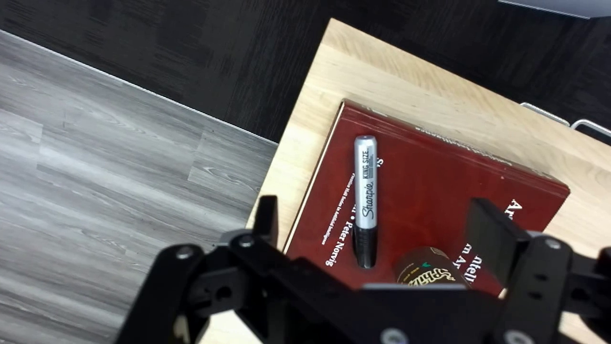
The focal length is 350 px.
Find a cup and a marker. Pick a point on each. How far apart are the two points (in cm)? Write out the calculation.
Cup: pixel (422, 271), depth ≈ 33.5 cm
Marker: pixel (365, 184), depth ≈ 33.1 cm
Gap in the image plane ≈ 10.0 cm
Depth gap = 33.5 − 33.1 = 0.4 cm
Total distance = √(gap in the image plane² + depth gap²) = √(10.0² + 0.4²) = 10.0 cm
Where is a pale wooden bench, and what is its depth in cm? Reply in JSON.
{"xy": [396, 71], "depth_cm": 35.1}
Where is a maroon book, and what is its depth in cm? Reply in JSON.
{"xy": [425, 181], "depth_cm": 34.9}
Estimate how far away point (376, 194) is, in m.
0.34
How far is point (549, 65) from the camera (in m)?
1.20
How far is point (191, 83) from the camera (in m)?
1.23
